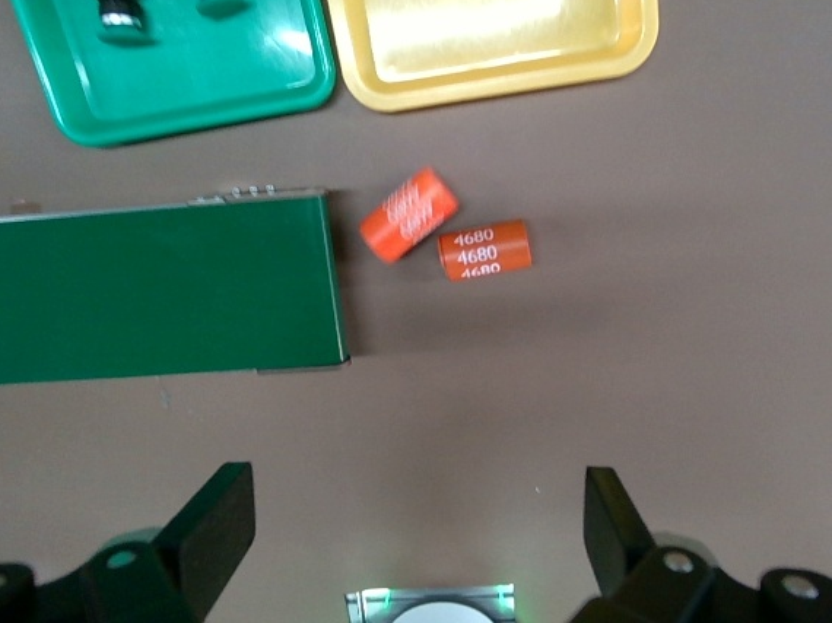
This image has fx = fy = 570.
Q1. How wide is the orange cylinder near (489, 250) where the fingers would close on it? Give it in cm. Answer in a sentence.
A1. For the orange cylinder near (489, 250), the width is 4.5 cm.

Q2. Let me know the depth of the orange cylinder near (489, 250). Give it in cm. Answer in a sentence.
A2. In this image, the depth of the orange cylinder near (489, 250) is roughly 50.5 cm.

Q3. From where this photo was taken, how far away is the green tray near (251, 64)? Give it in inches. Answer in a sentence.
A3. The green tray near (251, 64) is at a depth of 19.6 in.

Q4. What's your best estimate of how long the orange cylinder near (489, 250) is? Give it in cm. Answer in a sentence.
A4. Lengthwise, the orange cylinder near (489, 250) comes in at around 8.0 cm.

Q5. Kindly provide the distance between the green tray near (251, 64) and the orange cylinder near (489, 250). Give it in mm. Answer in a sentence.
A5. The actual distance between the green tray near (251, 64) and the orange cylinder near (489, 250) is close to 267 mm.

